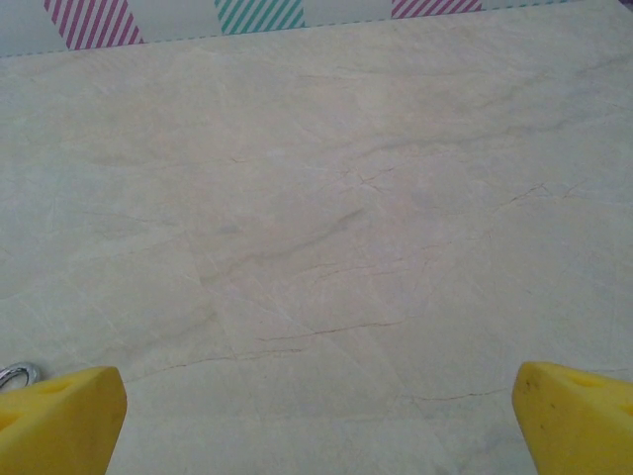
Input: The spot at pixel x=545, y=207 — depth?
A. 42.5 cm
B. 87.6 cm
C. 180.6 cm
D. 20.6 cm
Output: D
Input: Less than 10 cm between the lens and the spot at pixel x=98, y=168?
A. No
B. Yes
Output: A
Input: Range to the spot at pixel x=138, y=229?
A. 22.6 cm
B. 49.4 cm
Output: A
